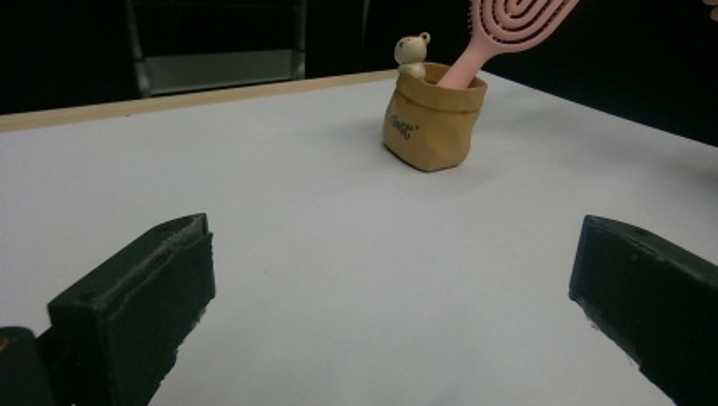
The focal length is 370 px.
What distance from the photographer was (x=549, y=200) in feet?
1.04

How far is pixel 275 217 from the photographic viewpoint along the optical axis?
24.8 centimetres

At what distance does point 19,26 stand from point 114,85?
277 mm

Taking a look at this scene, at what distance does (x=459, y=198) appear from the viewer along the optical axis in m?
0.30

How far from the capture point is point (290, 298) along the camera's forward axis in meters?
0.19

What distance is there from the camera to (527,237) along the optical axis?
10.51 inches

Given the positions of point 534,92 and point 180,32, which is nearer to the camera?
point 534,92

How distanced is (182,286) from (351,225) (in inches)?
7.08

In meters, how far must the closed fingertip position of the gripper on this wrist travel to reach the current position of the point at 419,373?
0.09

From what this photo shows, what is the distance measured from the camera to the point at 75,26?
1.09m

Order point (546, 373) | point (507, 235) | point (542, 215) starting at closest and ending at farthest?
point (546, 373) < point (507, 235) < point (542, 215)

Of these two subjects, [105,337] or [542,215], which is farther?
[542,215]

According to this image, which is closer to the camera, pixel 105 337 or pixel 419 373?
pixel 105 337

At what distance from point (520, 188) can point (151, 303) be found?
322mm

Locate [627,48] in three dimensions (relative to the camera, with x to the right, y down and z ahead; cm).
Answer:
(50.1, -28.6, 67.4)

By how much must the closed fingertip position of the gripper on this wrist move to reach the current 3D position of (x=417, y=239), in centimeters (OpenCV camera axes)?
(3.0, 1.9, 13.6)

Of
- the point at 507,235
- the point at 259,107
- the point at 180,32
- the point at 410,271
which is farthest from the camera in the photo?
the point at 180,32

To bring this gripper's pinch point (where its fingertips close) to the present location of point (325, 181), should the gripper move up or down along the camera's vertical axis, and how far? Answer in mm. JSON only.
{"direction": "up", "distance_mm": 23}

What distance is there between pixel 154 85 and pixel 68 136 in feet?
4.66

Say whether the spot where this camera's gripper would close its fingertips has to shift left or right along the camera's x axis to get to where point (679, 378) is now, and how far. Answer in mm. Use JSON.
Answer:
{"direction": "right", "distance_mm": 43}

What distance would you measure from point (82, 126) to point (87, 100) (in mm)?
1155

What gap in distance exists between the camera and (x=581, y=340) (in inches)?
7.68

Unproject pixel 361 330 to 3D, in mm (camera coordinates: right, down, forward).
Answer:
(2, 64, 182)

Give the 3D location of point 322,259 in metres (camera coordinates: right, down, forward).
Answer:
(-0.021, 0.034, 0.220)

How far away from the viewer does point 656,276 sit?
6.4cm

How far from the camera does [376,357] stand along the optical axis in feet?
0.56

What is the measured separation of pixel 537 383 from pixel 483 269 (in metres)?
0.07
